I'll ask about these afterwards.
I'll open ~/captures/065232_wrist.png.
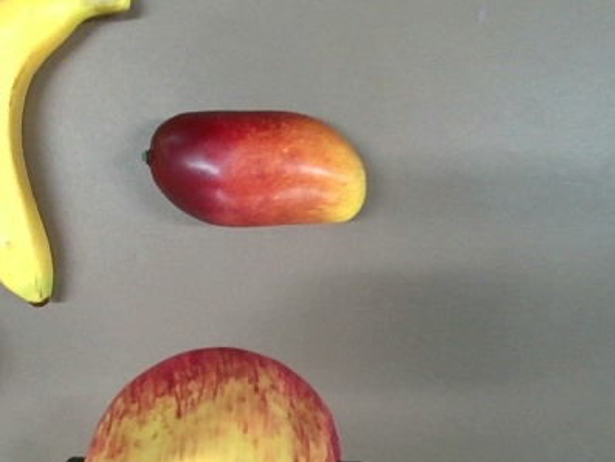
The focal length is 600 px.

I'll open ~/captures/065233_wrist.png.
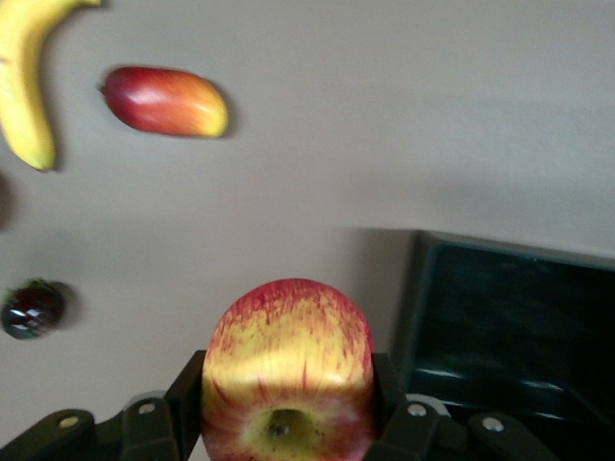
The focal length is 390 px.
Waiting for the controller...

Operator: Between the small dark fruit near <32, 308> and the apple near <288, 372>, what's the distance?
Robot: 41.9 centimeters
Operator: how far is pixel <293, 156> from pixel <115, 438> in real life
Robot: 36.1 centimeters
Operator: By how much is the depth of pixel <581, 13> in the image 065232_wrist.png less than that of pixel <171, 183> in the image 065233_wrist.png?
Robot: 6.7 centimeters
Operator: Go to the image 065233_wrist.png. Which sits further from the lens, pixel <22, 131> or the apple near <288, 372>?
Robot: Pixel <22, 131>
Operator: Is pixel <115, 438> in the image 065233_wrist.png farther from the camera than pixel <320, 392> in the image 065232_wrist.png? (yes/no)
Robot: No
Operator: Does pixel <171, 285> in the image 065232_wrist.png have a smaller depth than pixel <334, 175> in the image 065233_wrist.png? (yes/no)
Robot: Yes
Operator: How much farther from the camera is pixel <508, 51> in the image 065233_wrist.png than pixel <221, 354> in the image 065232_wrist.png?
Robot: 26.8 centimeters
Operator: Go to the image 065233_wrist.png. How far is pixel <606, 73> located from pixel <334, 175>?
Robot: 31.9 centimeters
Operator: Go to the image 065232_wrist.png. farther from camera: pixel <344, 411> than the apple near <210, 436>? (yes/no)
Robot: Yes
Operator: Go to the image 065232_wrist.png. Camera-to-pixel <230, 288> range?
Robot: 37.4 centimeters
